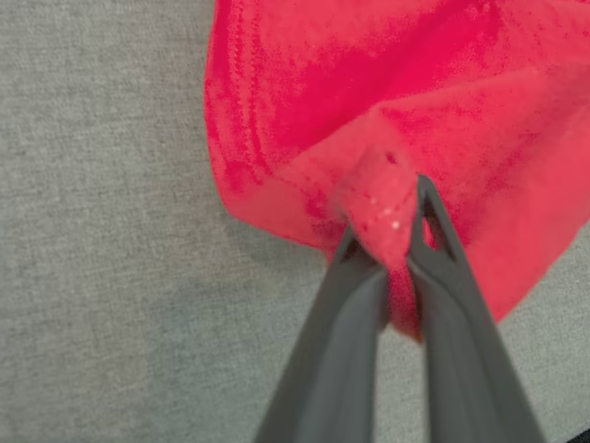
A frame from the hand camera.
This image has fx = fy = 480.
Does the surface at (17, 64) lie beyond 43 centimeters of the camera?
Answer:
no
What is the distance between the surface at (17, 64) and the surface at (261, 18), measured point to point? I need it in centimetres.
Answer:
8.3 centimeters
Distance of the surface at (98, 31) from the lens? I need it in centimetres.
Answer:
17.9 centimeters
